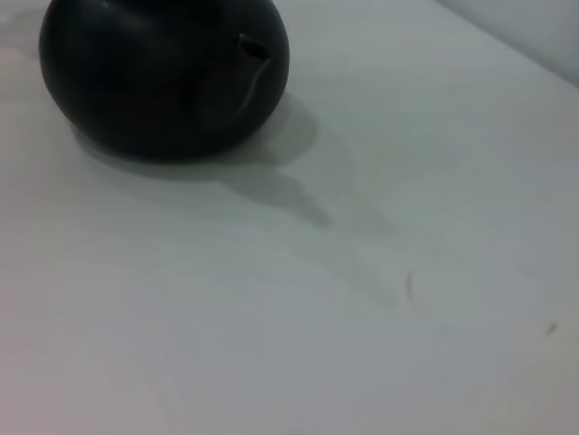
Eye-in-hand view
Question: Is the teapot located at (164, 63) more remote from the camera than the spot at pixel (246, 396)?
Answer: Yes

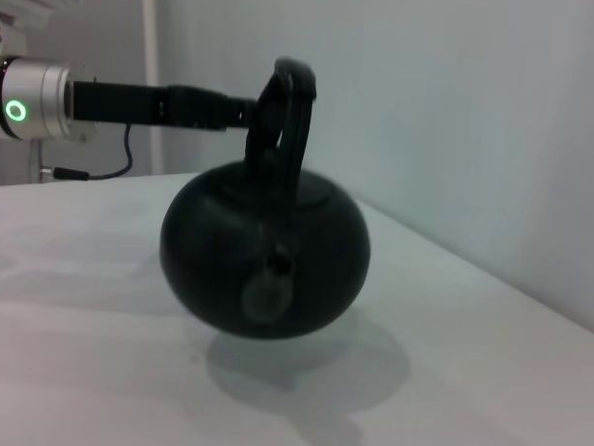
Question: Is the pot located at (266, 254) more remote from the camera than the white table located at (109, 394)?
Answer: No

